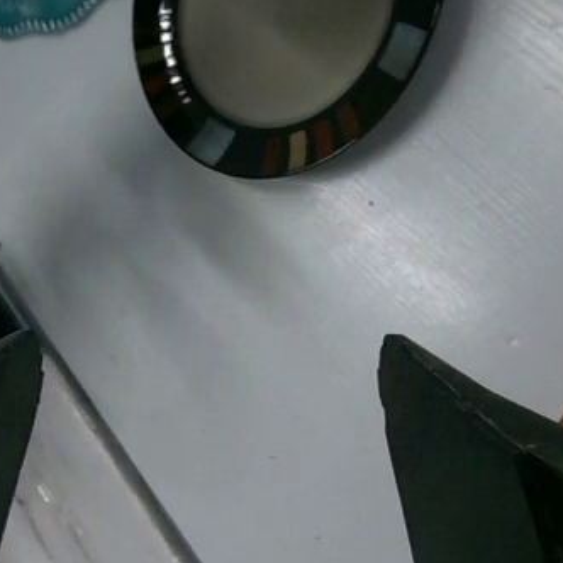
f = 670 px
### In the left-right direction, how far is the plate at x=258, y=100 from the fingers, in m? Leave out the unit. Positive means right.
0.020

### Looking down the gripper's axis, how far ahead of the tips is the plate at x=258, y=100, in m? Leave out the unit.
0.265

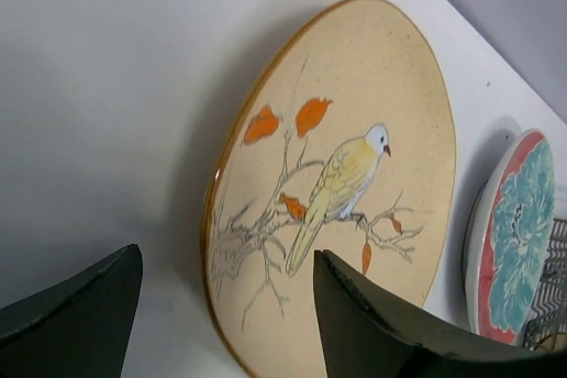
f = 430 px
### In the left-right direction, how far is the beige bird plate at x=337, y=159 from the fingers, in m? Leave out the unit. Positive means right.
0.054

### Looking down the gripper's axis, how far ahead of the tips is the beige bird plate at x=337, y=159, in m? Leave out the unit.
0.078

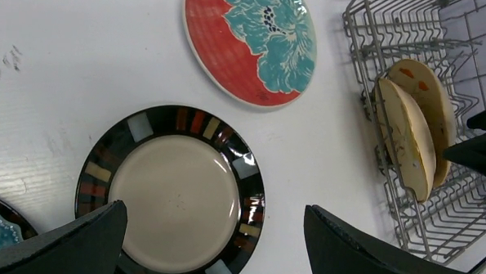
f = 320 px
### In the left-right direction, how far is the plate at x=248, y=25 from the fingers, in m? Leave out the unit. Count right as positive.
0.032

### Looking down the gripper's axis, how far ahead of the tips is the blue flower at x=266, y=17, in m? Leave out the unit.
0.386

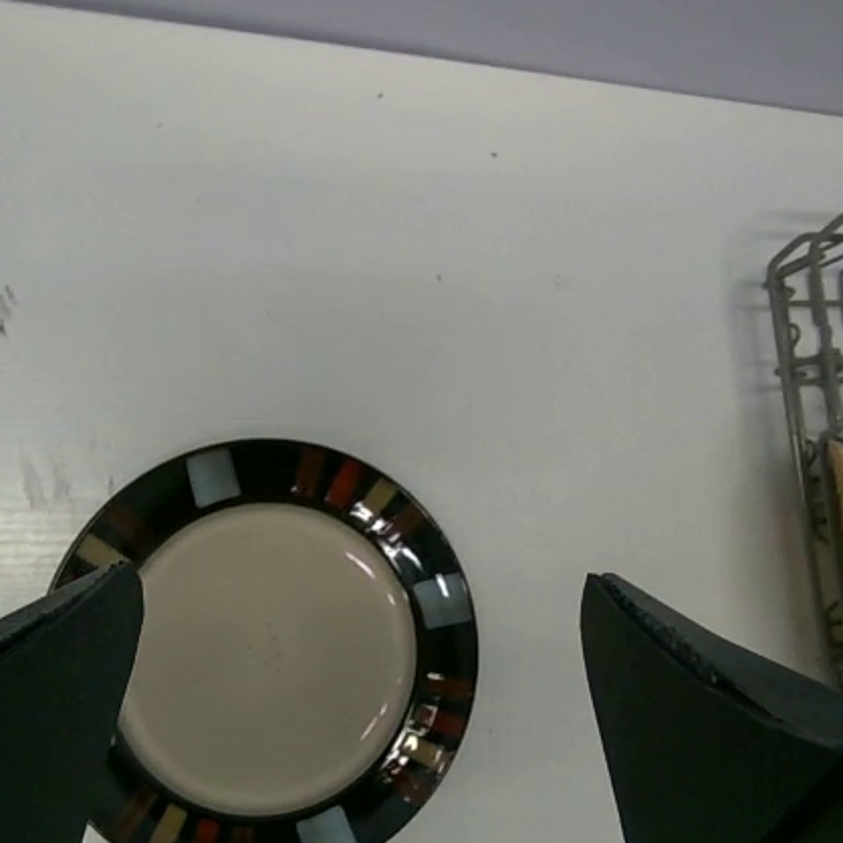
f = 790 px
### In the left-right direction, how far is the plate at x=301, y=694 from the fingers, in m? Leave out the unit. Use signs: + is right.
-0.042

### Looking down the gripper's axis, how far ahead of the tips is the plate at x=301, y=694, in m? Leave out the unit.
0.098

